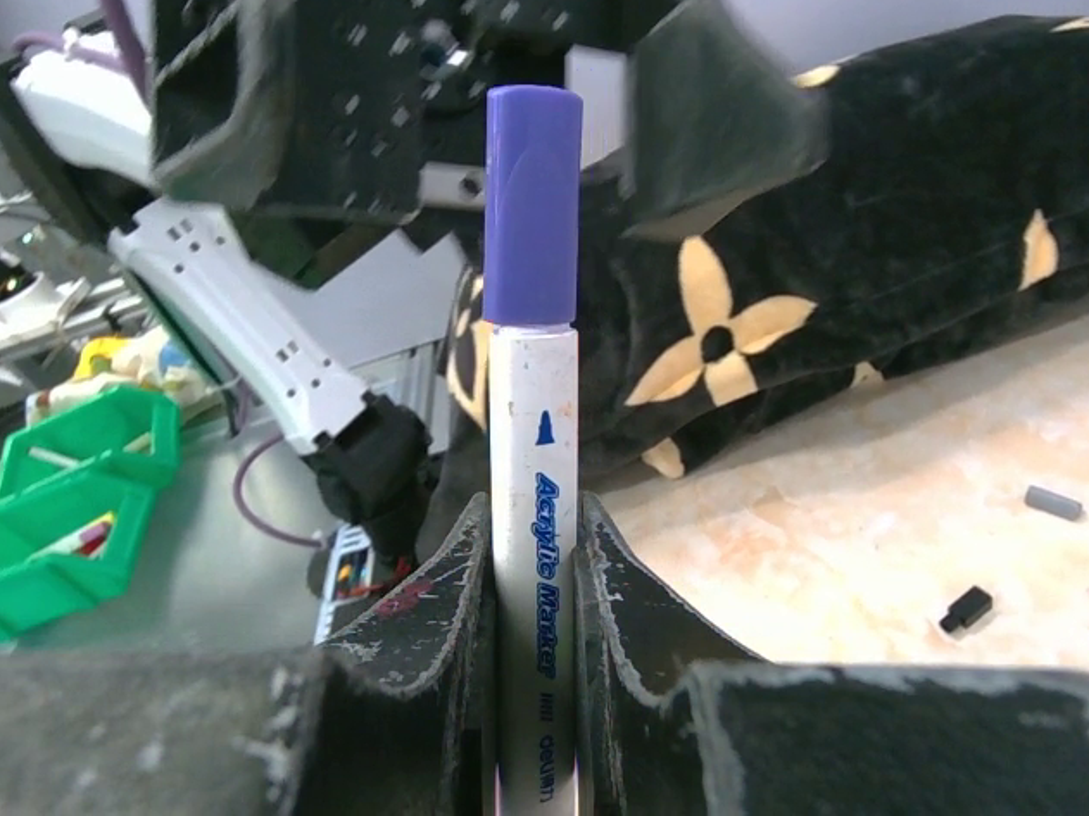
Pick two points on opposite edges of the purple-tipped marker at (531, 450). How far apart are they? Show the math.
Real size ≈ 1.2 cm
Edges: (490, 450), (577, 451)
Apparent size = √((577 - 490)² + (451 - 450)²) = 87 px
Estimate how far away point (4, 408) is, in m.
3.037
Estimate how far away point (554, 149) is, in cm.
9.5
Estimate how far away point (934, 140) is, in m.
0.524
